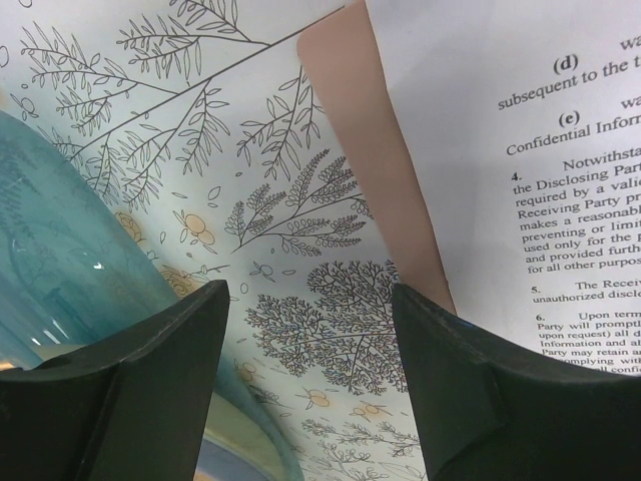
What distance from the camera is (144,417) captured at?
0.257 feet

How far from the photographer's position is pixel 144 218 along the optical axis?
0.181 m

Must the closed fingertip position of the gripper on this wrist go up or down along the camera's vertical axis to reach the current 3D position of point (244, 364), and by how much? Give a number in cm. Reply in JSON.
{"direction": "down", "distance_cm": 5.1}

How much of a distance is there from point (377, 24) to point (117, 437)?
0.356 ft

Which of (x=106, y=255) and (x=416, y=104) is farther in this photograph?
(x=106, y=255)

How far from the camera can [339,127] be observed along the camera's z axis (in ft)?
0.396

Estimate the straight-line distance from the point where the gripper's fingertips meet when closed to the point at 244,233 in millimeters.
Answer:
37

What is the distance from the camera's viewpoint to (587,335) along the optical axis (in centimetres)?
13.2

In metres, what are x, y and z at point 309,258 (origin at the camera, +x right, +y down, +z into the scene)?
(-0.001, 0.005, 0.157)

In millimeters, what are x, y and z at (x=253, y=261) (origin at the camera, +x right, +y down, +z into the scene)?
(-25, 7, 171)

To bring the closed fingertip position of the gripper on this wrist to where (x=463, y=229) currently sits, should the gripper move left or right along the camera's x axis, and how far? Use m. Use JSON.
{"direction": "right", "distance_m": 0.050}

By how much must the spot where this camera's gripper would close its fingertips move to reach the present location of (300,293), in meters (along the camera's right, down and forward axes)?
(-0.004, 0.003, 0.022)

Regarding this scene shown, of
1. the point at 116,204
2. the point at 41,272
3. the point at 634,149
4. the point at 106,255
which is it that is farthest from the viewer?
the point at 41,272

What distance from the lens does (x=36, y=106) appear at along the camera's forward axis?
16.3cm

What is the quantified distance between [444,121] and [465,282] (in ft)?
0.189

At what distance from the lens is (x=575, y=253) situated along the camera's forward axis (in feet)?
0.383

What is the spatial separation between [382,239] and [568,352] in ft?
0.255

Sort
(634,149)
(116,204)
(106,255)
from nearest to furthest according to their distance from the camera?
1. (634,149)
2. (116,204)
3. (106,255)

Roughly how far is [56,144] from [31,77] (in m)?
0.029

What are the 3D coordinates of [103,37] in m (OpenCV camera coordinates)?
(-0.071, -0.070, 0.132)

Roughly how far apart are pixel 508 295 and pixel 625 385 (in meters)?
0.099

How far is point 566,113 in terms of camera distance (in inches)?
3.82

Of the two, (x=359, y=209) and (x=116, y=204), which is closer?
(x=359, y=209)

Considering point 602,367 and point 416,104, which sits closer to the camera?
point 416,104

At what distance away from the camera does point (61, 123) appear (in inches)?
6.46

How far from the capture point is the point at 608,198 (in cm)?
10.5

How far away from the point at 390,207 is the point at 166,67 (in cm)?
8.8
